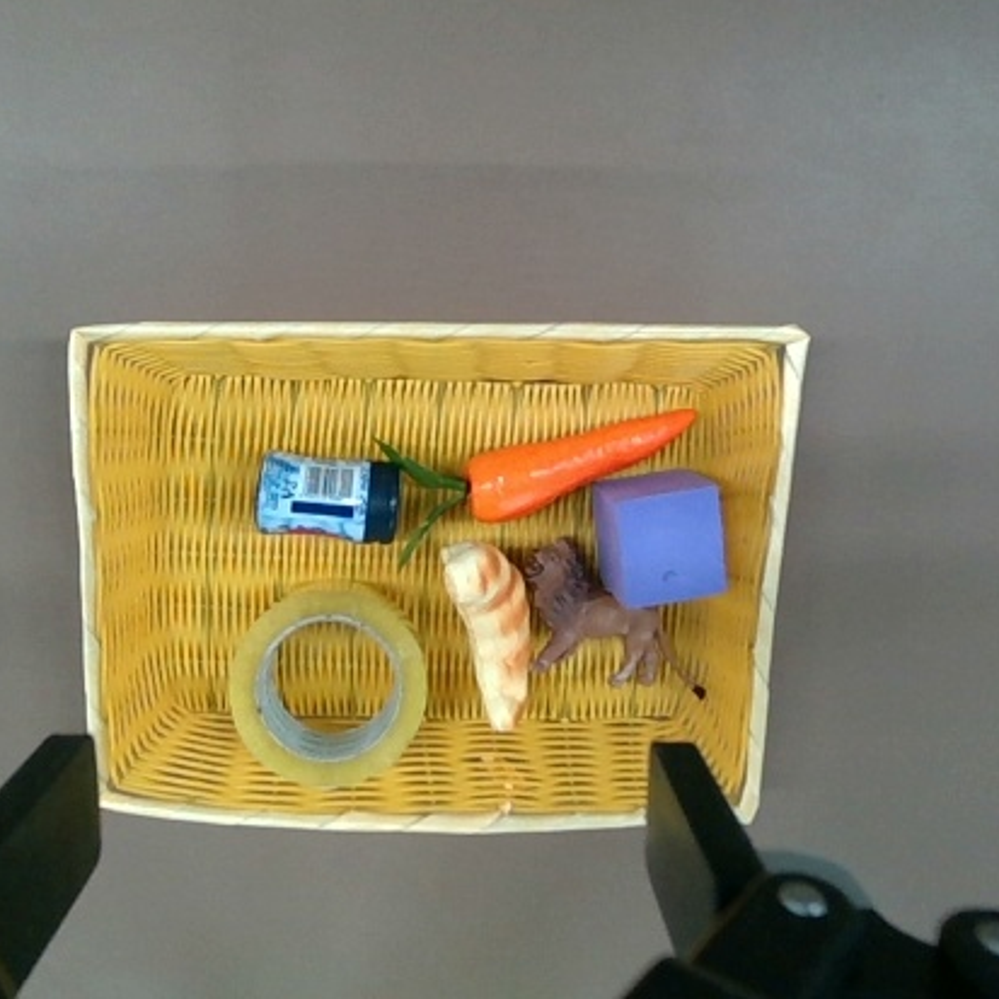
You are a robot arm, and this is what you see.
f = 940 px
Operator: What is the remaining forward travel for the fingers to reach the basket at [439, 339]? Measure in centimeters.
Robot: 33.4 centimetres
Operator: Which way, and how far, should the hand shift sideways to be centered on the basket at [439, 339]? Measure in centimeters.
Robot: 1.1 centimetres to the right
Operator: What's the image-vertical offset of the basket at [439, 339] from the gripper's line in the wrist camera? Measure in centimeters.
Robot: 6.4 centimetres up
